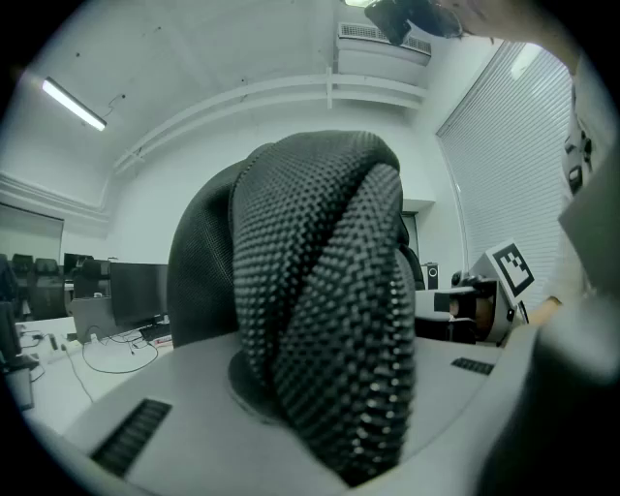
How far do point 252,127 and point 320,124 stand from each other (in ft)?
2.566

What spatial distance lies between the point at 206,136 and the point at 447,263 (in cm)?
298.9

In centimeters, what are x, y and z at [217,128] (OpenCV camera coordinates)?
(-124.6, -155.9, 140.6)

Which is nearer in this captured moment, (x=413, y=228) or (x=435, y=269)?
(x=435, y=269)

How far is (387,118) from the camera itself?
121.4cm

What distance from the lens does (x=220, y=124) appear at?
1411 millimetres

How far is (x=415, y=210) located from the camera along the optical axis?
4.256 ft

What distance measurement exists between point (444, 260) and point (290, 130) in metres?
1.901

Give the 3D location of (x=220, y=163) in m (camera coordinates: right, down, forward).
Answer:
(-0.999, -0.910, 1.312)

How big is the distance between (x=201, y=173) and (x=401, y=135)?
2.238 metres

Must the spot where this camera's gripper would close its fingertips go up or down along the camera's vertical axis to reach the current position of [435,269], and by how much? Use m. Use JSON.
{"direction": "down", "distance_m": 0.083}

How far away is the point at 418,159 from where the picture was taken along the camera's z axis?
113.2 centimetres

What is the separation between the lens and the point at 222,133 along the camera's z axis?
138.1cm

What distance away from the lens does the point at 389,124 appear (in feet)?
3.949

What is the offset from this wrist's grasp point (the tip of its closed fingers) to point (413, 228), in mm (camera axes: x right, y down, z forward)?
(1074, -252, 1272)

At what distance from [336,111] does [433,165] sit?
116.0 centimetres

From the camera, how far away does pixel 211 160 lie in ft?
4.379

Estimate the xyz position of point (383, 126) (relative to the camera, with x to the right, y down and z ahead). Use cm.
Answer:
(75.5, -128.3, 120.6)

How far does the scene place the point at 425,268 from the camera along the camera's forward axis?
737 millimetres

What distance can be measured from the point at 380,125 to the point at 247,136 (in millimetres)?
1454

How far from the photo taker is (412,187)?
1.107 meters
